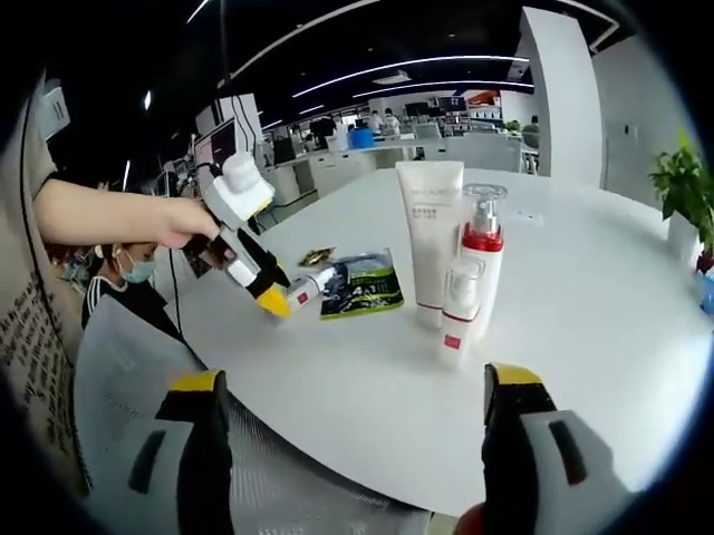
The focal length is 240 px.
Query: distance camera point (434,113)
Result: about 3880 millimeters
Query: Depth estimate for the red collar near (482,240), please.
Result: about 171 millimeters
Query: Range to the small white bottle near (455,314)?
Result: about 166 millimeters
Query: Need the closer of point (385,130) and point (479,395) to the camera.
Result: point (479,395)
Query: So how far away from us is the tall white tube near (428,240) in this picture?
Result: about 208 millimeters
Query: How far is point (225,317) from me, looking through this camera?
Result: about 353 millimeters
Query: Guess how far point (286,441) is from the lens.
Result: about 171 millimeters
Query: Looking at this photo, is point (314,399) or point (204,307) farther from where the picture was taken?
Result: point (204,307)
